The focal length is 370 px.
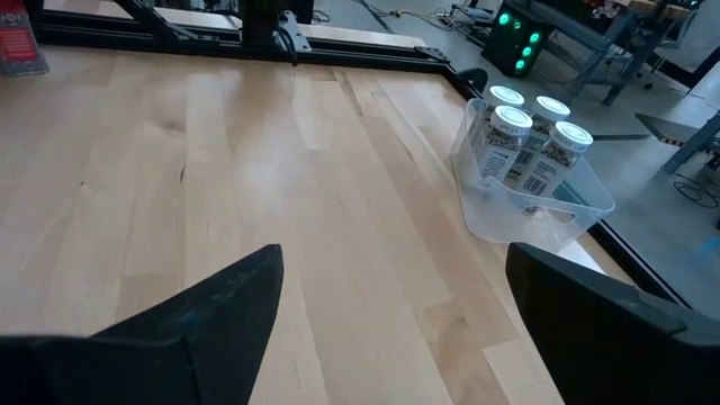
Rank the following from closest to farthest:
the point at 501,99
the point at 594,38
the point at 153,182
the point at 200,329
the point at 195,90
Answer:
the point at 200,329 < the point at 153,182 < the point at 501,99 < the point at 195,90 < the point at 594,38

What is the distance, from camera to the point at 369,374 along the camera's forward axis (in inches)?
11.11

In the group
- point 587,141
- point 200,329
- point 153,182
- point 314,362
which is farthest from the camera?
point 587,141

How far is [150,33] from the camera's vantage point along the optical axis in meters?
0.567

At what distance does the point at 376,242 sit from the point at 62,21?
0.580m

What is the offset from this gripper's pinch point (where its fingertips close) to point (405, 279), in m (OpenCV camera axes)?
(0.034, 0.054, 0.245)

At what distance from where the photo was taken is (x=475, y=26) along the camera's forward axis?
4.000 m

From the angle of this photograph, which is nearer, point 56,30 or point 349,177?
point 349,177

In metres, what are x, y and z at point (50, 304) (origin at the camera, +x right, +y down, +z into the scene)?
(-0.226, 0.073, 0.266)

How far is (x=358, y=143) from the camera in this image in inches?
19.74

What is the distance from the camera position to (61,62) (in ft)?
1.604

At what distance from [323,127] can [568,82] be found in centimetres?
385.6

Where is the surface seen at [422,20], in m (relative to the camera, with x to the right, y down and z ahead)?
(0.676, -1.958, 3.883)

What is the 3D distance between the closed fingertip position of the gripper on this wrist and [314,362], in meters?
0.203

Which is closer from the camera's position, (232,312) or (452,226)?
(232,312)

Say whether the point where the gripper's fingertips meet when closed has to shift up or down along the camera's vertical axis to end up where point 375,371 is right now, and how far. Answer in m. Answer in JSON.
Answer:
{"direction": "down", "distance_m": 0.111}

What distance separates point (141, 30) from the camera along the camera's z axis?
571mm

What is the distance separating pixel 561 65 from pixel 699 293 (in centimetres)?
290.6

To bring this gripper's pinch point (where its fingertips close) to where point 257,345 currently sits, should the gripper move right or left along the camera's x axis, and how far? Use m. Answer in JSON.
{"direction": "left", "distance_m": 0.035}

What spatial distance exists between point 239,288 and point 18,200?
0.370 meters

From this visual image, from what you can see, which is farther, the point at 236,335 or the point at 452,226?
the point at 452,226

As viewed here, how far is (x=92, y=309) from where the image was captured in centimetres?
27.0

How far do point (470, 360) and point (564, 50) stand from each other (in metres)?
4.250

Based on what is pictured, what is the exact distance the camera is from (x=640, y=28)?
3.092 m

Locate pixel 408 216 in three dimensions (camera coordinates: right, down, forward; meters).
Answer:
(0.057, 0.013, 0.420)

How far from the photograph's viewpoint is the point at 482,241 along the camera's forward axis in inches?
16.43

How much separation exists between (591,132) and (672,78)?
233.0cm
